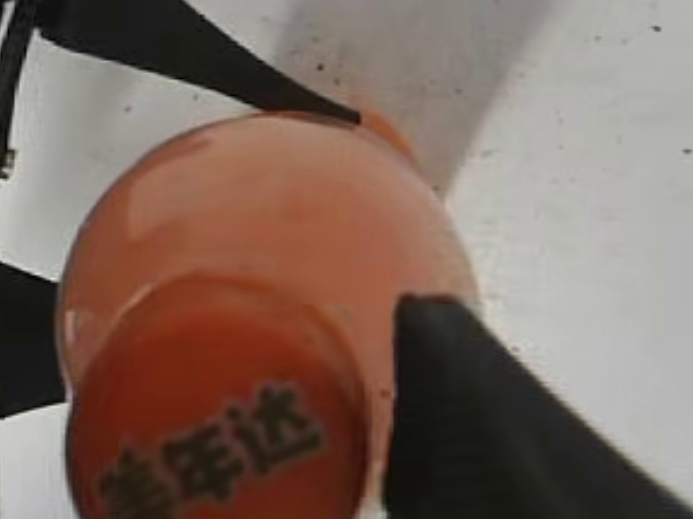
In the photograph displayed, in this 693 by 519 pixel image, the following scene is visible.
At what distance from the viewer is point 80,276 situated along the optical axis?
16.0 centimetres

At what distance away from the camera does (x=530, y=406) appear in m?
0.099

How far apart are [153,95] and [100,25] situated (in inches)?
4.95

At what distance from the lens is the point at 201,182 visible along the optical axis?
15.6 centimetres

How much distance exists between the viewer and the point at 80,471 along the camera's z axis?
0.113 metres

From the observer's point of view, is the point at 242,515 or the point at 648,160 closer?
the point at 242,515

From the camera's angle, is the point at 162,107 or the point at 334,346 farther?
the point at 162,107

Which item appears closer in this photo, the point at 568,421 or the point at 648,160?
the point at 568,421

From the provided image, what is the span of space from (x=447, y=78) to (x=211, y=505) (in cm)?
25.0

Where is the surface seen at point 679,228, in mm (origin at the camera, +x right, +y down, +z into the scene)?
(93, -10, 350)

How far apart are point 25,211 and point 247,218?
0.232 meters

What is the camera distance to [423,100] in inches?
13.69

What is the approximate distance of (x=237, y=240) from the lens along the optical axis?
0.138m

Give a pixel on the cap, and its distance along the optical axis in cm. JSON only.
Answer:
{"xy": [220, 469], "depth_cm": 11.1}

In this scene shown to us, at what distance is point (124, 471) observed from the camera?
11.1 cm

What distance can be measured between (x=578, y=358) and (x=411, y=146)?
77 mm

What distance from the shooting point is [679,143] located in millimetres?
346

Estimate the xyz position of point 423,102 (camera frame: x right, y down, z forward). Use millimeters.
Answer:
(23, -46, 348)
